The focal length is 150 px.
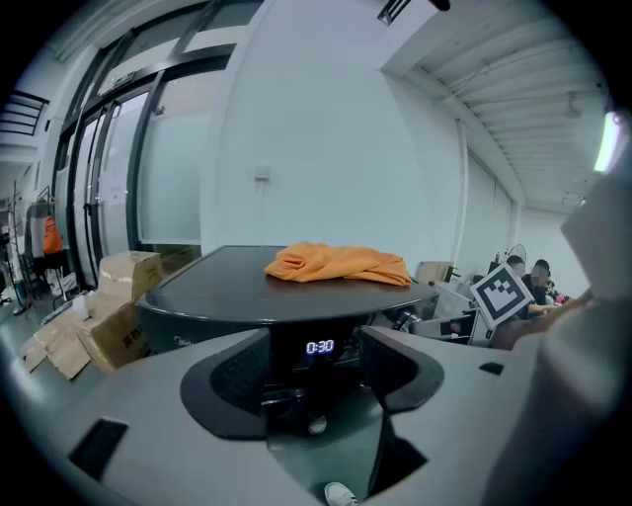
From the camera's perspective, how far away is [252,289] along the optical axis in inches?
10.19

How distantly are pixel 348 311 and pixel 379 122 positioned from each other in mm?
1341

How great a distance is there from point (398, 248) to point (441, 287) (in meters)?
0.646

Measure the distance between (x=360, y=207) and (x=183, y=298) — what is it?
1.035 m

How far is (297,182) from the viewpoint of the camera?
2.834 ft

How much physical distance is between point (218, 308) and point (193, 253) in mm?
1366

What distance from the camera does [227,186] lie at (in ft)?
2.544

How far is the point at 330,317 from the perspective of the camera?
7.84 inches

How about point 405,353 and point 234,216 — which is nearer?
point 405,353

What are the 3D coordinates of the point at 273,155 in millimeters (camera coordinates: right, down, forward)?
(-254, -596, 792)

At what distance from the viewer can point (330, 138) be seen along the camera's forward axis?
0.834 m

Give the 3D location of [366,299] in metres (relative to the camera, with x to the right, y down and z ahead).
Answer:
(0.091, 0.081, 0.248)

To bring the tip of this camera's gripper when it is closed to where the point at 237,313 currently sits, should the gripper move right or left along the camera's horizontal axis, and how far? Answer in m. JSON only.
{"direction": "left", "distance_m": 0.115}

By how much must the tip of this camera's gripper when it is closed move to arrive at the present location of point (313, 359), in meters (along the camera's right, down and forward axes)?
(-0.010, 0.109, 0.092)

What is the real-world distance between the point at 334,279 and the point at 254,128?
1.003m

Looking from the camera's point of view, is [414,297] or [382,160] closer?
[414,297]

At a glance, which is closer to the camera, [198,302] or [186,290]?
[198,302]

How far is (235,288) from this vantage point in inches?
10.02

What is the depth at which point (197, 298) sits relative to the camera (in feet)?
0.659

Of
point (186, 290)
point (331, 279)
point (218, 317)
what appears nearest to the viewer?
point (218, 317)

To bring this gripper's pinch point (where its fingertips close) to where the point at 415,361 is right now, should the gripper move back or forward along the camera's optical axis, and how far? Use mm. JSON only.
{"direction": "back", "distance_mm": 56}

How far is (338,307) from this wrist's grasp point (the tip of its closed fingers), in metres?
0.119

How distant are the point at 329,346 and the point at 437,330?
17.0 cm

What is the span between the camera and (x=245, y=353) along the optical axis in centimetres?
7.7

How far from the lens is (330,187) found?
91.2cm

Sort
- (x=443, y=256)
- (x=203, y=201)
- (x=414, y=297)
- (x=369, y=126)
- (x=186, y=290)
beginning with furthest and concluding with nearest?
(x=443, y=256), (x=369, y=126), (x=203, y=201), (x=414, y=297), (x=186, y=290)

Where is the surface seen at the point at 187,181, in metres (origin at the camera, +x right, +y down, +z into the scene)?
(-1.054, -0.599, 0.936)
